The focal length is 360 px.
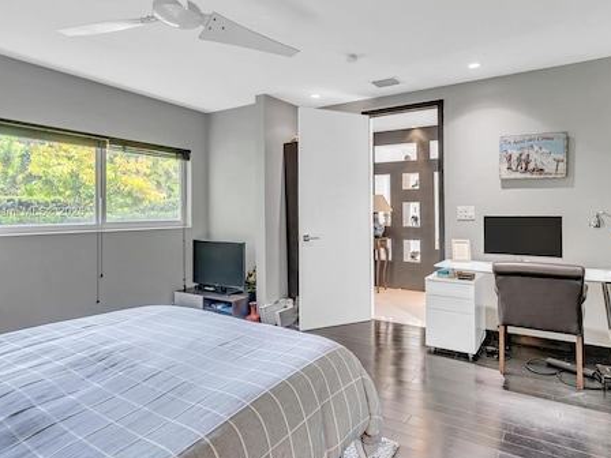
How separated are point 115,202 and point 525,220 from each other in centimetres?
420

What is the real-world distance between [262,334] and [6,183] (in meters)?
2.96

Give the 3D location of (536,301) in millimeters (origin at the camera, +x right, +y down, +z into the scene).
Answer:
(1668, 522, 2415)

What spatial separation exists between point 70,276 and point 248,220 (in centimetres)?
186

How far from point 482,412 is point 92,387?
2065 millimetres

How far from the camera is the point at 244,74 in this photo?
3.40m

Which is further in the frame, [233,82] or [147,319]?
[233,82]

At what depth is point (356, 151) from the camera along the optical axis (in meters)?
3.95

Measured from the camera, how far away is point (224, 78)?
139 inches

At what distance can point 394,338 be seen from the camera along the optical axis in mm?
3446

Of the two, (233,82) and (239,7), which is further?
(233,82)

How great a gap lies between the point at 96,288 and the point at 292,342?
296cm

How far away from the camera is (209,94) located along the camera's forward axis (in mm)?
4107

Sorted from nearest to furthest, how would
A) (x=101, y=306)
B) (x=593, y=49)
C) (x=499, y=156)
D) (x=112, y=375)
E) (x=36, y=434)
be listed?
(x=36, y=434)
(x=112, y=375)
(x=593, y=49)
(x=499, y=156)
(x=101, y=306)

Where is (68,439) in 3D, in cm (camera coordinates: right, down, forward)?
(-63, 57, 109)

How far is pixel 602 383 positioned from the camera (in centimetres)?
233

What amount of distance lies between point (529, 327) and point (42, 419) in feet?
9.03

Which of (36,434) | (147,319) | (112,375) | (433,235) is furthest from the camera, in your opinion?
(433,235)

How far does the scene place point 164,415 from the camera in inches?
46.0

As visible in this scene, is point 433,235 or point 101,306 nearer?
point 101,306

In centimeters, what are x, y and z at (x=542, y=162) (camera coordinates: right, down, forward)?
(213, -60, 295)

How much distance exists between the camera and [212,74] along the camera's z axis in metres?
3.44

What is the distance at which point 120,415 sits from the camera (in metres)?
1.19
